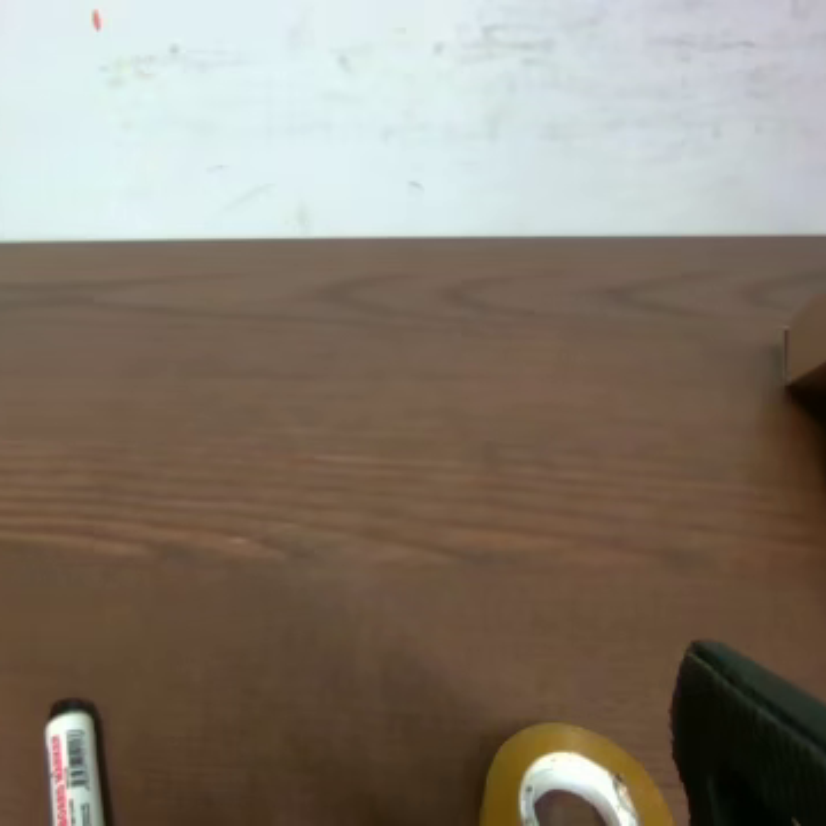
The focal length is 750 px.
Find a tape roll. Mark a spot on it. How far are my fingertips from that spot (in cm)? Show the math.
Where the fingertips would meet: pixel (313, 678), depth ≈ 9.5 cm
Tape roll: pixel (556, 758), depth ≈ 23.2 cm
Ahead = object depth − fingertip depth = 23.2 − 9.5 = 13.7 cm
Right of the fingertips ≈ 7.5 cm
Down from the fingertips ≈ 7.4 cm
Total distance = √(ahead² + right² + down²) = √(13.7² + 7.5² + 7.4²) = 17.3 cm
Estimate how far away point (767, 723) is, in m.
0.07
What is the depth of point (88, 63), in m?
0.54
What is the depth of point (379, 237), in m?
0.60
